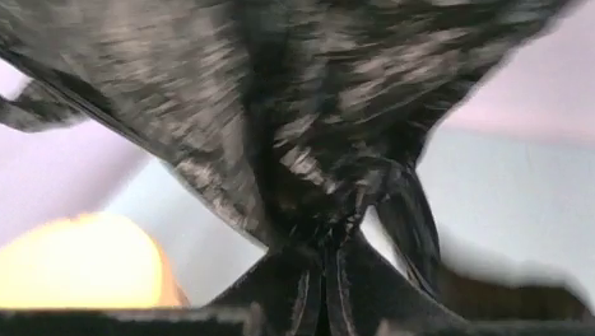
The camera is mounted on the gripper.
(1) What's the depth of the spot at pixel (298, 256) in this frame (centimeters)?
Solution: 10.1
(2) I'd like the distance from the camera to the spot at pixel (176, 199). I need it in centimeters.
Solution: 92.0
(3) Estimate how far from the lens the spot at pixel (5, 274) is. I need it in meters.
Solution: 0.573
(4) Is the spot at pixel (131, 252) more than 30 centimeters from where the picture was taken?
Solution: yes
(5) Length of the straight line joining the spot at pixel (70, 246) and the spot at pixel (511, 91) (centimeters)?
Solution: 61.4
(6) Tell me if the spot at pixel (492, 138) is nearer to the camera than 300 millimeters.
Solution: no
